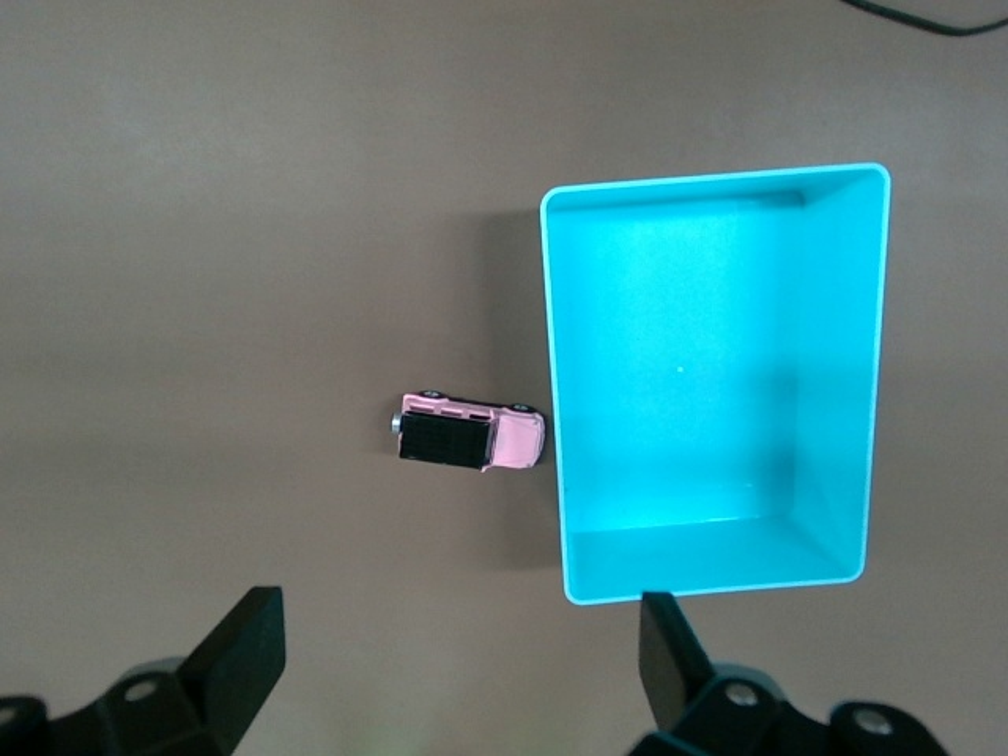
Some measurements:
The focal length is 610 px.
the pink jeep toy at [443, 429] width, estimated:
6 cm
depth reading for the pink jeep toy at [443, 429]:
51 cm
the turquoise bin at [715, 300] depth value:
53 cm
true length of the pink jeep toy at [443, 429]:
13 cm
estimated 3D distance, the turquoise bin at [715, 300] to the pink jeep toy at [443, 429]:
26 cm
